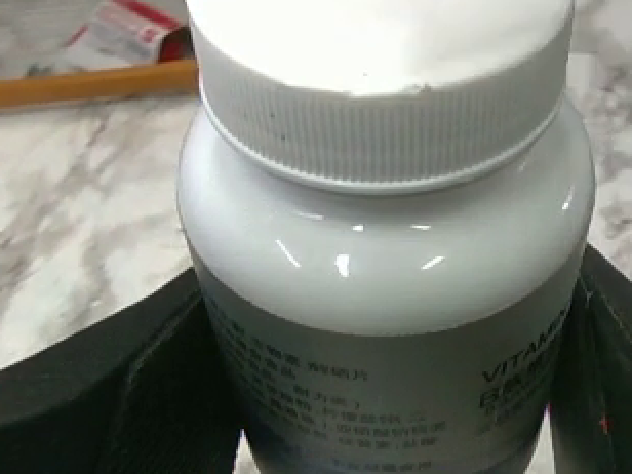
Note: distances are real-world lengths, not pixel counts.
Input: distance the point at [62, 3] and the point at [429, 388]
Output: 64.8 centimetres
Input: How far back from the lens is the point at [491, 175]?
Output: 8.0 centimetres
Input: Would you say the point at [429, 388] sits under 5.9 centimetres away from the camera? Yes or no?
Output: no
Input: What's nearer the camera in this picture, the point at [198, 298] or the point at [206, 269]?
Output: the point at [206, 269]
